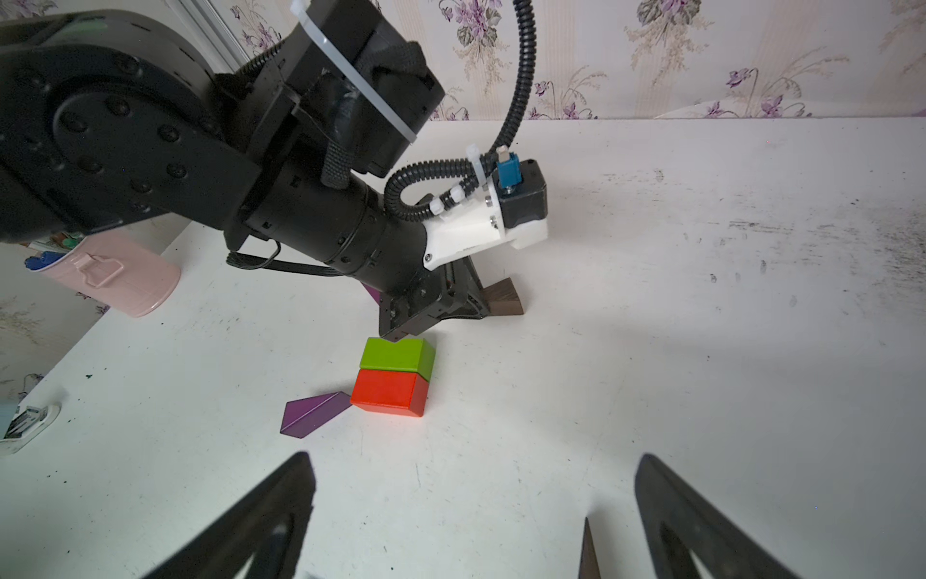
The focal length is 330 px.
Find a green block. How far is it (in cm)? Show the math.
Pixel: (410, 354)
Opposite edges: (365, 348), (433, 362)
Size in the image = sqrt((433 - 365)**2 + (362 - 348)**2) = 69 px
Real size ~ 6.7 cm
Distance from the camera = focal length * real size / size in the image = 330 * 6.7 / 69 = 32.0 cm
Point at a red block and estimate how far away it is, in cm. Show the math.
Pixel: (390, 392)
Opposite edges: (354, 387), (426, 396)
Size in the image = sqrt((426 - 354)**2 + (396 - 387)**2) = 73 px
Real size ~ 6.5 cm
Distance from the camera = focal length * real size / size in the image = 330 * 6.5 / 73 = 29.4 cm
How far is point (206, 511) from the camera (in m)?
0.30
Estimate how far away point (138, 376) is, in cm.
42.7
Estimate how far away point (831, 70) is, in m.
0.34
